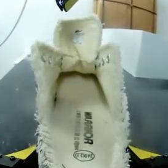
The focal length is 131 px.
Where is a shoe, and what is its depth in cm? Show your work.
Position in the image: (118, 116)
Edges: (35, 117), (128, 111)
Apparent span = sqrt((128 - 35)^2 + (117 - 111)^2) = 93 px
Physical span: about 7.4 cm
Distance = focal length * physical span / apparent span = 131 * 7.4 / 93 = 10.4 cm
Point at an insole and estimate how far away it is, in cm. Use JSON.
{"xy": [84, 123], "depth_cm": 13.7}
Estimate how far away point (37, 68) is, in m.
0.108
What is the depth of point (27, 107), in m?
0.198
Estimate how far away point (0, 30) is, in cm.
115.7
